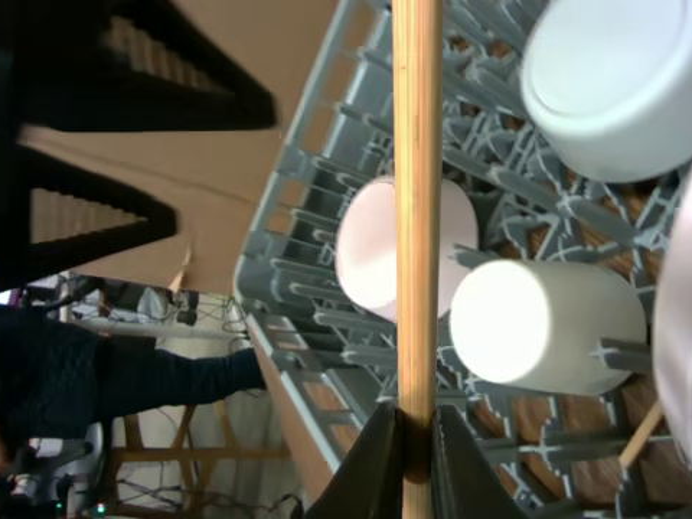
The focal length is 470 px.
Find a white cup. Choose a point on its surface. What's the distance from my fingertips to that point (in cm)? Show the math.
Where the fingertips would meet: pixel (414, 429), depth ≈ 9.5 cm
White cup: pixel (537, 310), depth ≈ 20.0 cm
Ahead = object depth - fingertip depth = 20.0 - 9.5 = 10.5 cm
Right of the fingertips ≈ 5.2 cm
Down from the fingertips ≈ -1.2 cm
Distance = √(ahead² + right² + down²) = √(10.5² + 5.2² + (-1.2)²) = 11.8 cm
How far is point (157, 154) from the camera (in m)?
0.554
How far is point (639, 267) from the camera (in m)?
0.273
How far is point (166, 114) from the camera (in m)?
0.136
